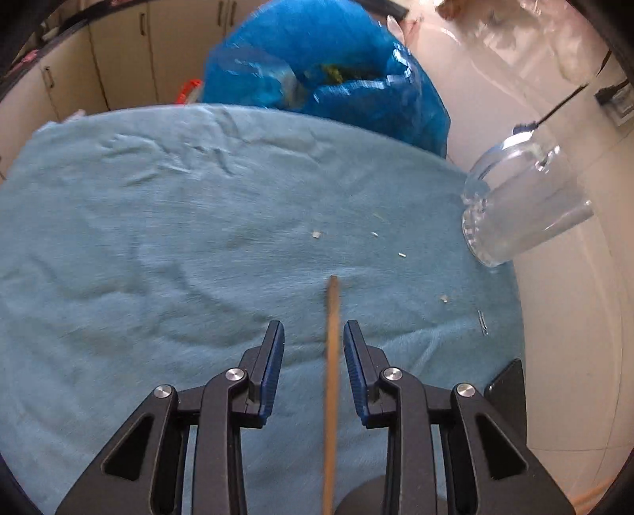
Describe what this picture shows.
A black two-jawed gripper is over a blue cloth with a thin wooden stick on it, with a clear mug and a blue plastic bag near the cloth's edges and cabinets behind.

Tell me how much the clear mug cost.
The photo can't show what the mug cost, so I can't tell.

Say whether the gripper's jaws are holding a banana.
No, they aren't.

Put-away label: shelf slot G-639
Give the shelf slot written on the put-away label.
The shelf slot is G-639.

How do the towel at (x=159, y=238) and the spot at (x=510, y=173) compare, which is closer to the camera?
the towel at (x=159, y=238)

